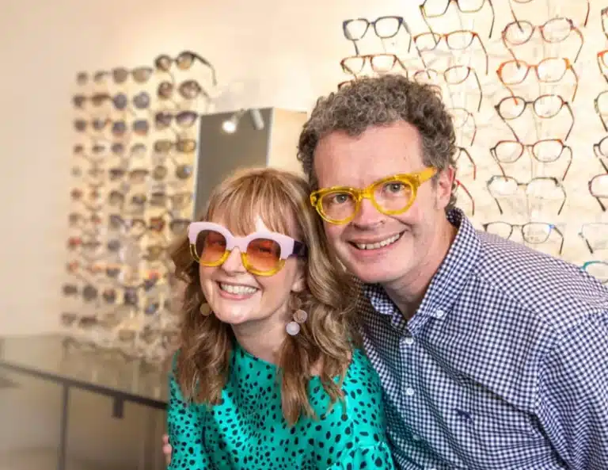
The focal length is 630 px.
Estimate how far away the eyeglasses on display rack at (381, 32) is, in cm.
227.1
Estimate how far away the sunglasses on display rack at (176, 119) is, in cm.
290.2
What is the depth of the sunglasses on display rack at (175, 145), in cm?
293.4
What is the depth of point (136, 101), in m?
3.091
